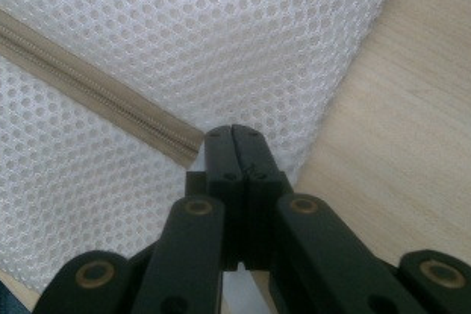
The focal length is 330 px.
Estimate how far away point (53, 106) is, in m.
0.122
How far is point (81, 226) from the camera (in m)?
0.122
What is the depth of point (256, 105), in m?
0.102
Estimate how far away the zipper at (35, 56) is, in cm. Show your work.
Physical size ≈ 1.4 cm
Edges: (28, 70), (46, 39)
Size in the image = √((46 − 28)² + (70 − 39)²) = 36 px
Depth = focal length × physical size / size in the image = 330 × 1.4 / 36 = 12.8 cm
